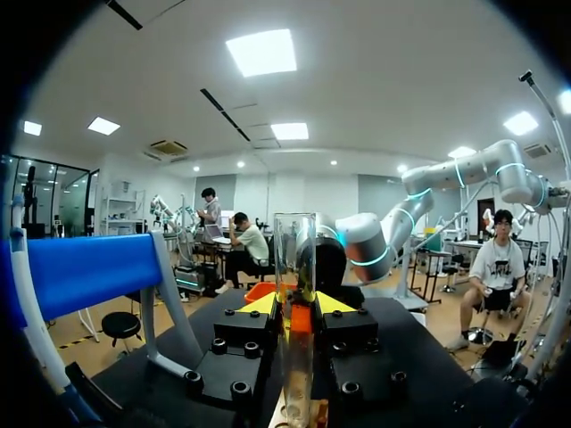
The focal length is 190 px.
Q: From the camera's point of view, which is nearer: the point at x=242, y=99 or the point at x=138, y=175? Use a full sentence.
A: Of the two, the point at x=242, y=99 and the point at x=138, y=175, the one nearest the camera is the point at x=242, y=99.
Q: How far back from the lens is the point at x=293, y=334? Use a full sentence.
A: In this image, the depth of the point at x=293, y=334 is roughly 0.09 meters.
Q: which of the point at x=442, y=129 and the point at x=194, y=164 does the camera see from farther away
Use a full sentence.
A: Of the point at x=442, y=129 and the point at x=194, y=164, the camera is farther from the point at x=194, y=164.
Q: closer to camera: the point at x=376, y=173 or the point at x=396, y=122? Use a full sentence.
A: Of the point at x=376, y=173 and the point at x=396, y=122, the one in front from the camera's view is the point at x=396, y=122.
